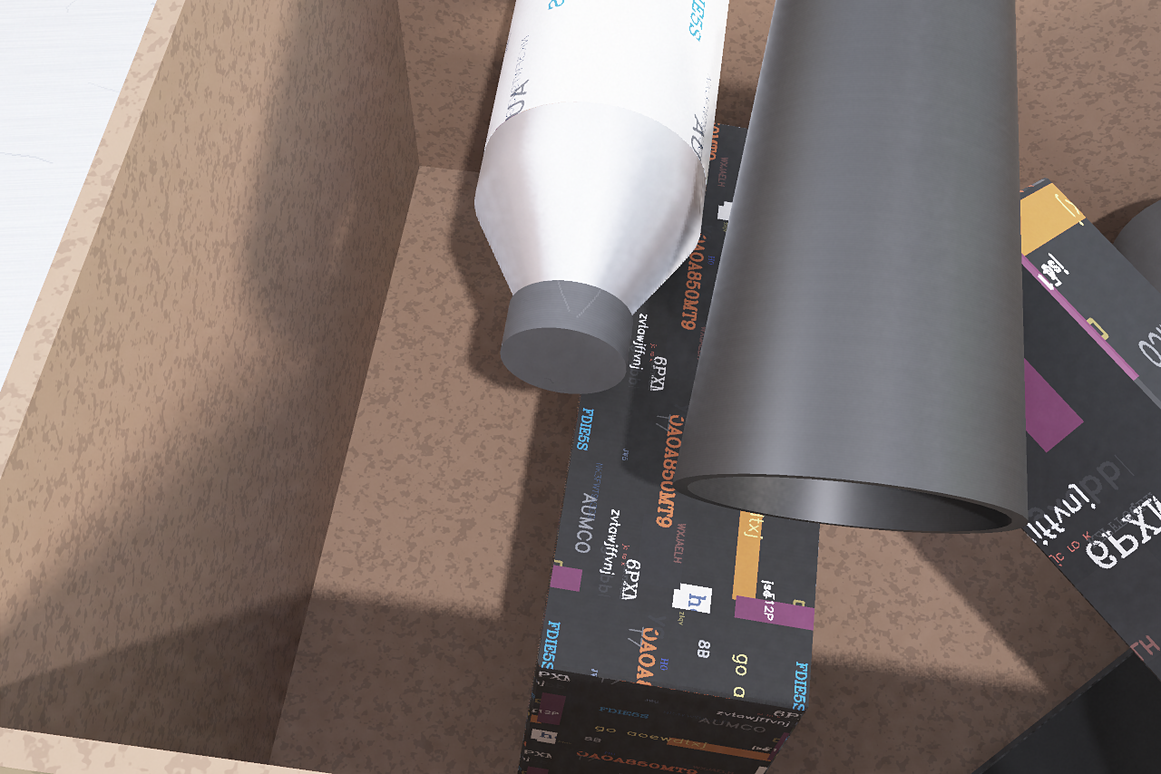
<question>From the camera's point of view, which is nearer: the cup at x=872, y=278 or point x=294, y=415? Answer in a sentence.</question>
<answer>The nearer to the camera, of the cup at x=872, y=278 and point x=294, y=415, is the cup at x=872, y=278.</answer>
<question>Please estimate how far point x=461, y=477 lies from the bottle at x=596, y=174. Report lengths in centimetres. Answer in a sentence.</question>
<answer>The bottle at x=596, y=174 lies at a distance from point x=461, y=477 of about 16.3 cm.</answer>
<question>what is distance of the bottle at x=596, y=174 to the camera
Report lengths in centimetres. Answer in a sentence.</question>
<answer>From where the picture was taken, the bottle at x=596, y=174 is about 35.3 cm away.</answer>
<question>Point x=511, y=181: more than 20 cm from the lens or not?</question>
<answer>yes</answer>
